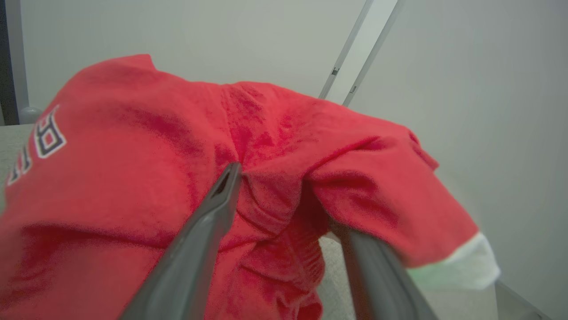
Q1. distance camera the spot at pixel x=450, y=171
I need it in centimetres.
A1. Around 65.5 cm

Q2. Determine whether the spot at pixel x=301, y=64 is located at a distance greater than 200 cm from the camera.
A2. Nope

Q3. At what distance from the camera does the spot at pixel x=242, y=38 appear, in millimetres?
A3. Around 653 mm

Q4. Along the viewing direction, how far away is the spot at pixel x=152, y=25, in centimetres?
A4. Around 46.9 cm

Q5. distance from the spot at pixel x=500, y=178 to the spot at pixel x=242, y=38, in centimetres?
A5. Around 84.9 cm

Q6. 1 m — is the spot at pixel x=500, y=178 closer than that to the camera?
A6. Yep

